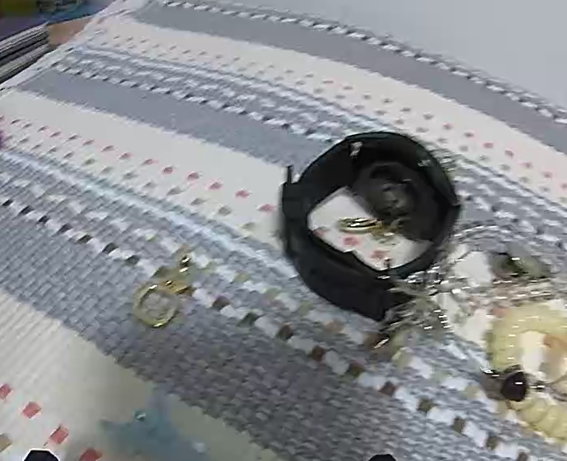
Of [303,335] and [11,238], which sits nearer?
[303,335]

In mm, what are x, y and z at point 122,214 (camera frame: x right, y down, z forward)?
(-67, -8, 200)

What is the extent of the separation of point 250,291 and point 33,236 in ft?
0.313

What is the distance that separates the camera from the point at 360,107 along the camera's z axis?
28.3cm

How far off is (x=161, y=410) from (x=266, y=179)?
0.399ft

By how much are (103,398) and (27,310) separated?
4.9 centimetres

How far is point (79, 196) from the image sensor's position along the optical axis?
8.22 inches

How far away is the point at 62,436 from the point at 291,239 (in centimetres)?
10.1

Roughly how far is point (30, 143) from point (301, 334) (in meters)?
0.183

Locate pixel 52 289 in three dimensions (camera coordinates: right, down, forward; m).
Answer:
(-0.085, 0.020, 0.167)

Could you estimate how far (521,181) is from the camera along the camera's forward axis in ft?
0.825

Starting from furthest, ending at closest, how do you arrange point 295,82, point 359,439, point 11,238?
point 295,82 → point 11,238 → point 359,439

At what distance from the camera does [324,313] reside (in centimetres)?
17.0

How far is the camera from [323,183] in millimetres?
198

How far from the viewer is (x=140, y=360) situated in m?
0.149

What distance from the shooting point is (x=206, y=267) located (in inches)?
7.16

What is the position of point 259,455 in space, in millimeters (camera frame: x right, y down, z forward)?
(-6, 63, 129)

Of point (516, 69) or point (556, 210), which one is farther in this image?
point (516, 69)

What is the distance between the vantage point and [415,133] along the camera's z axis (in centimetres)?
27.0

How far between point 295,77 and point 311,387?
0.212m

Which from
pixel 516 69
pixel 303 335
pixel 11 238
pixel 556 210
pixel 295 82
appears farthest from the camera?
pixel 516 69

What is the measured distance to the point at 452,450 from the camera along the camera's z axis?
13.5 centimetres

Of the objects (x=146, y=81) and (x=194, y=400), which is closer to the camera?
(x=194, y=400)
